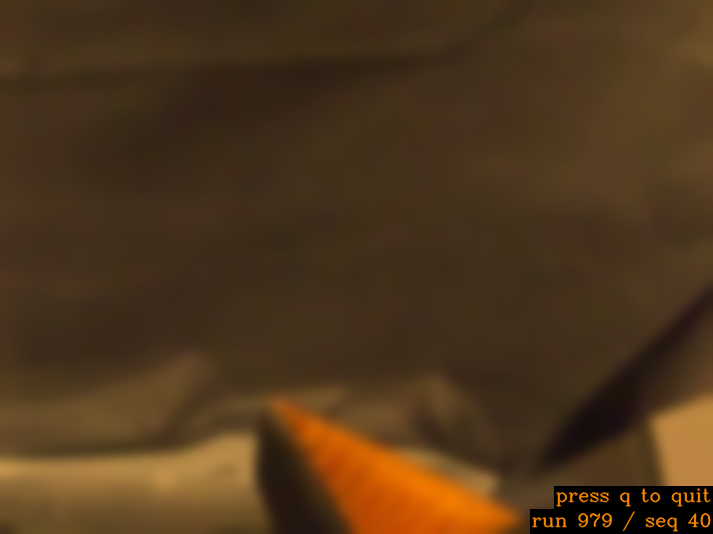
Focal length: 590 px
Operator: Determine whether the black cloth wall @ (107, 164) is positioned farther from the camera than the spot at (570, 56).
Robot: no
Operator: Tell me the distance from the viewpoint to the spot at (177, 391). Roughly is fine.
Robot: approximately 790 mm
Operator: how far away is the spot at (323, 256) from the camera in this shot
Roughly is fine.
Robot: approximately 595 mm
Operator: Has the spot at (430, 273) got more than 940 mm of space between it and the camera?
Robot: no
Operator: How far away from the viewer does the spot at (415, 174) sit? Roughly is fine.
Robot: approximately 524 mm
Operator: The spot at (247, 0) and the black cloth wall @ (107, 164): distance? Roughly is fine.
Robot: approximately 172 mm
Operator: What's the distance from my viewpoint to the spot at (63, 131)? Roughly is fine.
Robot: approximately 348 mm
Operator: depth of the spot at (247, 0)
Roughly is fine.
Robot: approximately 310 mm
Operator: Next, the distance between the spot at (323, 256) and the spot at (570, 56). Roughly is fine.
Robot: approximately 323 mm
